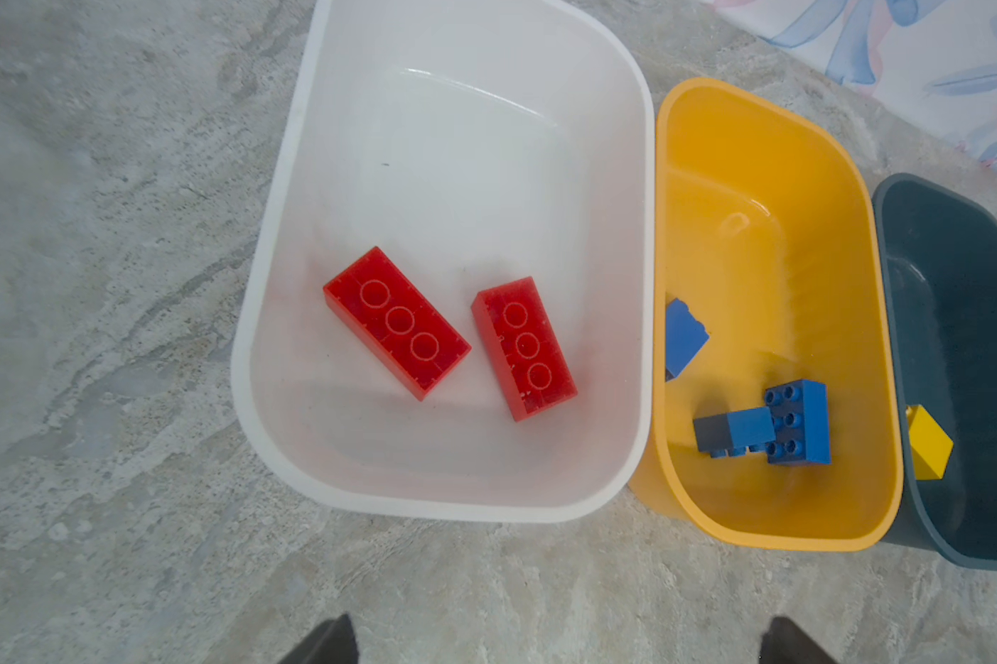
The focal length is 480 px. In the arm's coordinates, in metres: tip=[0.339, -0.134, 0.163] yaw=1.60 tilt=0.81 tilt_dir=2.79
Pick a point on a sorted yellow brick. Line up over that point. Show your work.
Sorted yellow brick: at (930, 443)
Where the gripper would land: (438, 571)
Gap right in the picture ≈ 0.326 m
Gap up in the picture ≈ 0.067 m
Picture right, in the arm's axes = (cos(yaw), sin(yaw)) = (cos(1.60), sin(1.60)) = (-0.029, 1.000)
Picture up, in the arm's axes = (-sin(yaw), cos(yaw)) = (-1.000, -0.029)
Move = gap right * picture right + gap up * picture up = 0.326 * (-0.029, 1.000) + 0.067 * (-1.000, -0.029) = (-0.076, 0.324) m
Target = tip + move = (0.339, -0.134) + (-0.076, 0.324) = (0.263, 0.190) m
Length of the move = sqrt((-0.076)^2 + 0.324^2) = 0.333 m
Lined up already (within 0.02 m)? 0.333 >= 0.02, so no
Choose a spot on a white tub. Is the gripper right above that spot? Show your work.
White tub: at (465, 150)
Where the gripper would land: (438, 571)
Gap right in the picture ≈ 0.002 m
Gap up in the picture ≈ 0.216 m
Picture right, in the arm's axes = (cos(yaw), sin(yaw)) = (cos(1.60), sin(1.60)) = (-0.029, 1.000)
Picture up, in the arm's axes = (-sin(yaw), cos(yaw)) = (-1.000, -0.029)
Move = gap right * picture right + gap up * picture up = 0.002 * (-0.029, 1.000) + 0.216 * (-1.000, -0.029) = (-0.216, -0.004) m
Target = tip + move = (0.339, -0.134) + (-0.216, -0.004) = (0.123, -0.138) m
Length of the move = sqrt((-0.216)^2 + (-0.004)^2) = 0.216 m
Lined up (within 0.02 m)? 0.216 >= 0.02, so no
